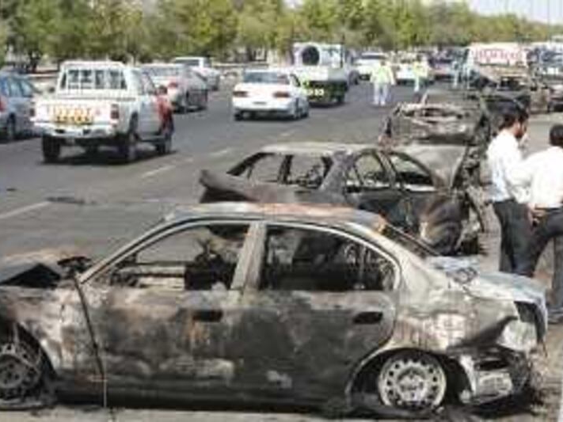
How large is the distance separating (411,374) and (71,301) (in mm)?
2041

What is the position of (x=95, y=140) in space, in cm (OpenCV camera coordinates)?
(-363, -138, 2704)

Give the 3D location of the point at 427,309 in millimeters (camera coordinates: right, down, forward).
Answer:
(849, 572, 8058)

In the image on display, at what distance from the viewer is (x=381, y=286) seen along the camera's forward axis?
8262mm

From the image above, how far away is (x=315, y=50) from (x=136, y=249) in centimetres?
5747

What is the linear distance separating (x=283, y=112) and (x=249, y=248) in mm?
34389

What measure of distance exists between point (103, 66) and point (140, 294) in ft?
66.3

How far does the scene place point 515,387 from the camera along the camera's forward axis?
8187 millimetres

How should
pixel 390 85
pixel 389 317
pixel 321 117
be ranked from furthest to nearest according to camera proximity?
pixel 390 85
pixel 321 117
pixel 389 317

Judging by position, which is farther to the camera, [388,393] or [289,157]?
[289,157]

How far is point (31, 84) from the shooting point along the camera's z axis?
115 ft

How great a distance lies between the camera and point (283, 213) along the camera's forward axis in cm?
841

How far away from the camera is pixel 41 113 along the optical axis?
27060mm

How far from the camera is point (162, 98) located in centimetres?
2970

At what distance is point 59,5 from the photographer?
69.0m

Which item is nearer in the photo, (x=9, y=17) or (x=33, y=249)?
(x=33, y=249)

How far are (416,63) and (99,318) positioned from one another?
201 feet

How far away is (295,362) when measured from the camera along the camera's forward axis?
8.02 m

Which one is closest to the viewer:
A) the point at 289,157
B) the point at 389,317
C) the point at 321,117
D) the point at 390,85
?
the point at 389,317

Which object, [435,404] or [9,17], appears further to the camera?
[9,17]

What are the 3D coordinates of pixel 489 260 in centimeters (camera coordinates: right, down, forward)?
(229, 54, 1519)

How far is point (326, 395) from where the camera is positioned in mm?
8053

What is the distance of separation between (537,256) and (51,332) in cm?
510
